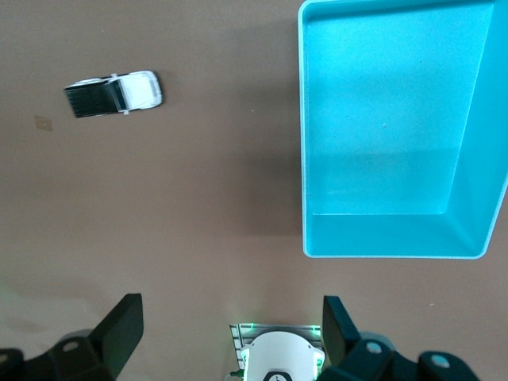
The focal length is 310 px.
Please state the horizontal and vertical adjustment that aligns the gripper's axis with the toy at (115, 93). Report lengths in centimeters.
18.7 left, 16.8 up

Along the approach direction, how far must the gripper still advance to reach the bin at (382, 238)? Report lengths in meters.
0.285

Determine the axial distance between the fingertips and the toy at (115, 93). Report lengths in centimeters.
29.4

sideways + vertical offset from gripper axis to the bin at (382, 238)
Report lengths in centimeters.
20.0 right, 4.3 down

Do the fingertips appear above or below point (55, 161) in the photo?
below

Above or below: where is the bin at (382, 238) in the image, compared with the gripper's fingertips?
above

